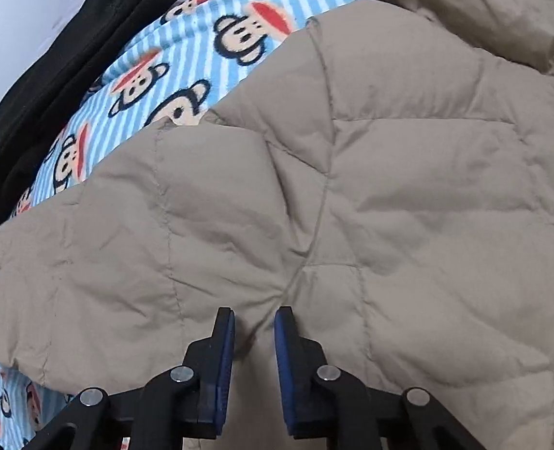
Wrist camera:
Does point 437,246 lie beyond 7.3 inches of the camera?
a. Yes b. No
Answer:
b
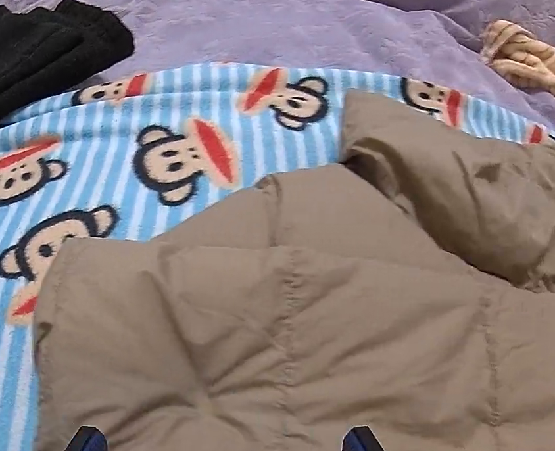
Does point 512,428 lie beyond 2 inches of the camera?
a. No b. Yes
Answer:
b
